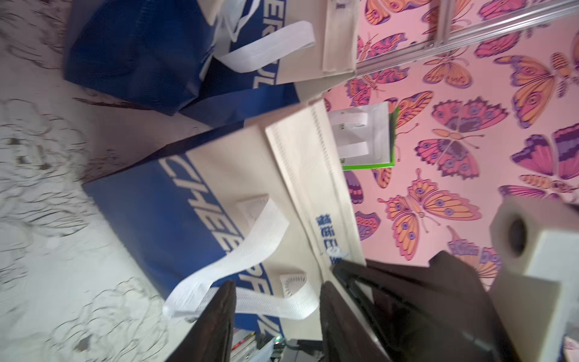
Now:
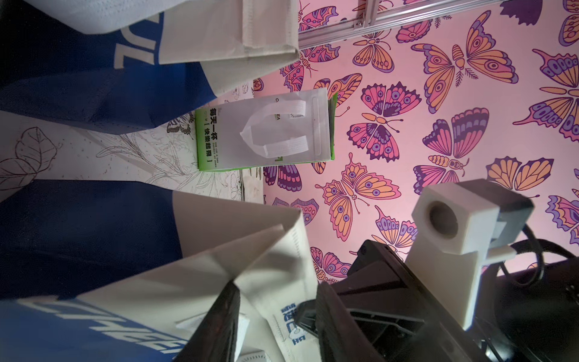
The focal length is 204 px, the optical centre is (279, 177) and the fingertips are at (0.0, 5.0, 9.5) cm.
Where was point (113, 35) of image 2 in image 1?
[253, 72]
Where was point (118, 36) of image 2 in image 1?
[255, 72]
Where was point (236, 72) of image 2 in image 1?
[316, 86]
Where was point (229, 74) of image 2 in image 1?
[311, 88]
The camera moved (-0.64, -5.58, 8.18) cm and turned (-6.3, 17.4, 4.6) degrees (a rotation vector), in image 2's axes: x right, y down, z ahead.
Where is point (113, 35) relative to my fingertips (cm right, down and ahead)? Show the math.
Same point in image 1: (253, 72)
Lens distortion: small
Corrected for the turn = (253, 72) rotated by (6.3, -17.4, -4.6) degrees = (170, 34)
Shift in x = 170 − 113 = 57 px
Pixels from centre = 170 − 279 = -109 px
Depth = (focal length × move right − pixels from centre × move ahead) / shift = (204 × (-0.64) − (-109) × 8.18) / 57 = (-130.56 − (-891.62)) / 57 = 761.06 / 57 = 13.4 cm
Right of the camera ≈ -11.0 cm
Down from the camera ≈ -8.8 cm
Offset = (right, down, depth) − fingertips = (-11.0, -8.8, 13.4) − (0.0, 5.0, 9.5) = (-11.0, -13.8, 3.9) cm
Between the fingers? no
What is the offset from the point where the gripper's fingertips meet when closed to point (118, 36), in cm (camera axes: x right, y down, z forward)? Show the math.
Same point in image 1: (255, 72)
Lens distortion: small
Corrected for the turn = (255, 72) rotated by (6.3, -17.4, -4.6) degrees = (172, 35)
Shift in x = 172 − 118 = 54 px
Pixels from centre = 172 − 279 = -107 px
Depth = (focal length × move right − pixels from centre × move ahead) / shift = (204 × (-0.64) − (-107) × 8.18) / 54 = (-130.56 − (-875.26)) / 54 = 744.7 / 54 = 13.8 cm
Right of the camera ≈ -11.0 cm
Down from the camera ≈ -9.0 cm
Offset = (right, down, depth) − fingertips = (-11.0, -9.0, 13.8) − (0.0, 5.0, 9.5) = (-11.0, -14.0, 4.3) cm
Between the fingers? no
